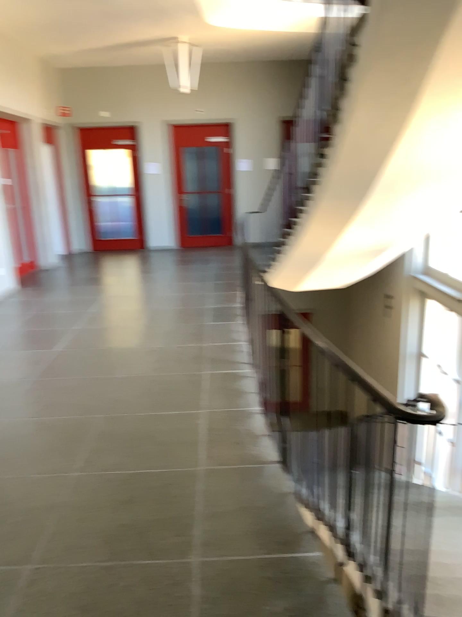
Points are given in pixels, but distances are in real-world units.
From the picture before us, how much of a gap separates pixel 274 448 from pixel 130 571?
1.14m

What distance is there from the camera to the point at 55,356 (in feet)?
14.7

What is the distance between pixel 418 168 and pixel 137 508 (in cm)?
332

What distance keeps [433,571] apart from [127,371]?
255 cm

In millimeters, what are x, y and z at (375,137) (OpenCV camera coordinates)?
(1076, -1214, 3797)

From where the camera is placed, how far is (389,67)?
3133mm

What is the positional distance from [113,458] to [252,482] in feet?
2.68

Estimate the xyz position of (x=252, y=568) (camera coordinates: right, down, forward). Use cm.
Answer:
(9, 108, 207)

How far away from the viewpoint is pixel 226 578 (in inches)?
79.7

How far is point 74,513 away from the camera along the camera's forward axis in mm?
2438

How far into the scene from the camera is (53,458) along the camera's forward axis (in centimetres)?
291

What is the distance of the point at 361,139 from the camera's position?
12.6ft

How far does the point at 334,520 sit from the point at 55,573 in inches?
88.6

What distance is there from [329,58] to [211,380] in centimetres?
242

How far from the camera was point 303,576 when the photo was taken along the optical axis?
2.03 m

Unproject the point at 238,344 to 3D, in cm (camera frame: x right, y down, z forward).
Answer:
(7, 39, 461)

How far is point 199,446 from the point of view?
301 centimetres

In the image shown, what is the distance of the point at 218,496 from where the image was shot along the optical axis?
2.54 m
